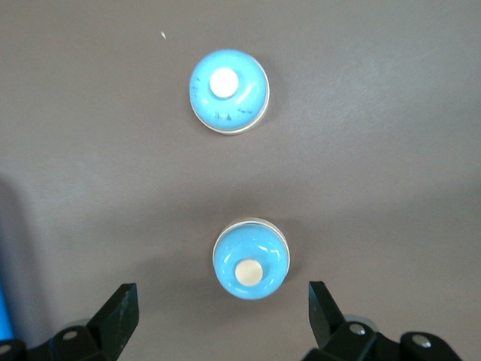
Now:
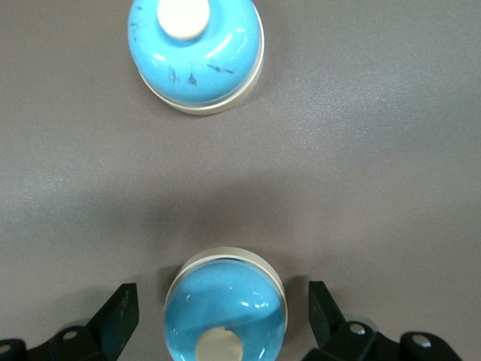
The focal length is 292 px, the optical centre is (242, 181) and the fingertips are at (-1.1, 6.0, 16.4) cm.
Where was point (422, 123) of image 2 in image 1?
[372, 135]
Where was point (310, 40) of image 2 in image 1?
[297, 85]
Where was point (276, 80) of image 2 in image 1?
[278, 110]
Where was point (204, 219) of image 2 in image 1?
[234, 200]
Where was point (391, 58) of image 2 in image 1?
[351, 93]
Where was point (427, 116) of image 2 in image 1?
[376, 130]
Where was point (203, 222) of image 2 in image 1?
[234, 202]
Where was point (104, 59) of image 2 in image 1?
[169, 102]
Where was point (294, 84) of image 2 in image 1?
[289, 113]
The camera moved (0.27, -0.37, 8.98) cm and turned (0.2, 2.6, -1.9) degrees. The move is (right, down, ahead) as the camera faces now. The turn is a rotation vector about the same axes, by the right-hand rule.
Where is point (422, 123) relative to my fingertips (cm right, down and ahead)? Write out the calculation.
In image 1: (372, 135)
Lens distortion: small
Without the rotation = (372, 135) rotated by (-0.2, -2.6, 1.9) degrees = (358, 141)
Disparity in x = 358 - 422 = -64 px
Pixels from centre = 358 - 242 = 116 px
Depth = (focal length * move right - pixels from centre * move ahead) / disparity = (292 * 0.27 - 116 * 8.98) / (-64) = (78.84 - 1041.68) / (-64) = -962.84 / (-64) = 15.0 cm
Right of the camera = (x - centre x) * depth / focal length = (422 - 242) * 15.0 / 292 = 9.2 cm
Down from the camera = (y - centre y) * depth / focal length = (123 - 181) * 15.0 / 292 = -3.0 cm
From the fingertips = (right, down, depth) - fingertips = (9.2, -3.0, 15.0) - (-1.1, 6.0, 16.4) = (10.3, -9.0, -1.4) cm
Between the fingers? no
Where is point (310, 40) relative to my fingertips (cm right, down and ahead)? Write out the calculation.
In image 1: (297, 85)
Lens distortion: small
Without the rotation = (297, 85) rotated by (-0.2, -2.6, 1.9) degrees = (286, 89)
Disparity in y = 89 - 40 = 49 px
Pixels from centre = 89 - 181 = -92 px
Depth = (focal length * move down - pixels from centre * move ahead) / disparity = (292 * (-0.37) - (-92) * 8.98) / 49 = (-108.04 - (-826.16)) / 49 = 718.12 / 49 = 14.7 cm
Right of the camera = (x - centre x) * depth / focal length = (310 - 242) * 14.7 / 292 = 3.4 cm
Down from the camera = (y - centre y) * depth / focal length = (40 - 181) * 14.7 / 292 = -7.1 cm
From the fingertips = (right, down, depth) - fingertips = (3.4, -7.1, 14.7) - (-1.1, 6.0, 16.4) = (4.5, -13.1, -1.7) cm
Between the fingers? no
